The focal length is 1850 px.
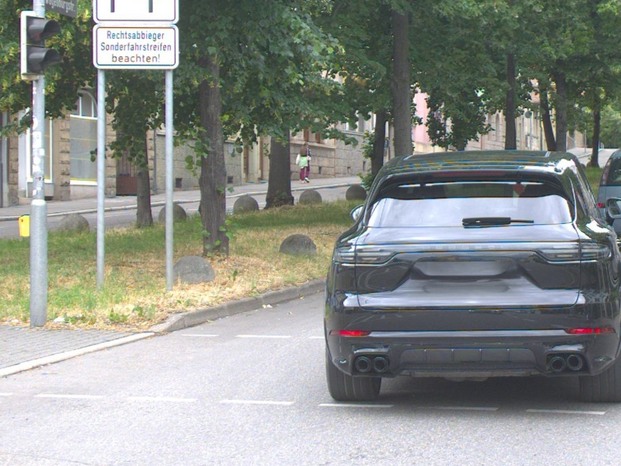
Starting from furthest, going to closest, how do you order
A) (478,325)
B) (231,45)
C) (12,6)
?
(231,45), (12,6), (478,325)

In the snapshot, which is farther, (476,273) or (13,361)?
(13,361)

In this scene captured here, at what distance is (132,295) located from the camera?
19.1 m

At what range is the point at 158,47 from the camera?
1936cm

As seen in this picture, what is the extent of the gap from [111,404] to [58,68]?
536 cm

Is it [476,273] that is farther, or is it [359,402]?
[359,402]

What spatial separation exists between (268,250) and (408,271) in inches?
522

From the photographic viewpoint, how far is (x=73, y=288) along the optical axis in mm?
19803

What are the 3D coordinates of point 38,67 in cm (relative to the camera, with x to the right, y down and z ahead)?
(-291, -176, 1984)

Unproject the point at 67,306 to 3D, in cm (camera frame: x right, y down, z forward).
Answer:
(-241, 72, 1836)

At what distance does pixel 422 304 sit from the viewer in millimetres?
11186

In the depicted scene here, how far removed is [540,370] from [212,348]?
5.56 m

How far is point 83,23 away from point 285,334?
4.72m

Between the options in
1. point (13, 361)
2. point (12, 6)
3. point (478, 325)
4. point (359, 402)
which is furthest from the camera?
point (12, 6)

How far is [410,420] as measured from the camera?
11645 mm

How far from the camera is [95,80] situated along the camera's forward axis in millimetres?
20920

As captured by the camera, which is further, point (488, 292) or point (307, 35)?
point (307, 35)

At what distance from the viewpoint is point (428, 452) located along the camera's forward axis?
10477mm

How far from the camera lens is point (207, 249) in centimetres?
2428

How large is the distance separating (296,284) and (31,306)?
3495 millimetres

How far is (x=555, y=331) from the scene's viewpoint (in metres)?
11.0

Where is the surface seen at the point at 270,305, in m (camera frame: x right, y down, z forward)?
(-0.42, 0.76, 19.60)

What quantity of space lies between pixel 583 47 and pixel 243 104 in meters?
14.4
